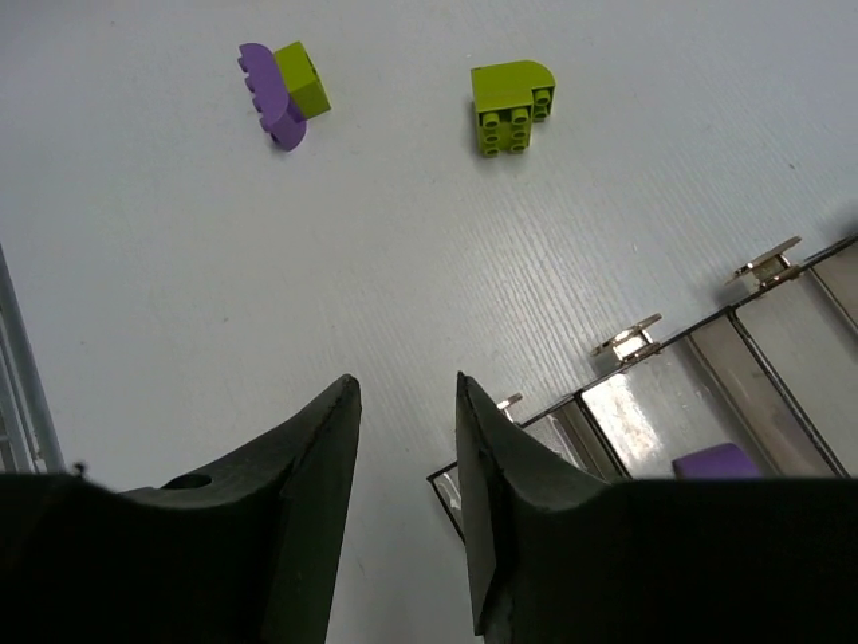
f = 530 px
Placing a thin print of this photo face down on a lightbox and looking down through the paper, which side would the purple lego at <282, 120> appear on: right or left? Right.
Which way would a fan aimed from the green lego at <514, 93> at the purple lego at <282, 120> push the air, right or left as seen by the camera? Left.
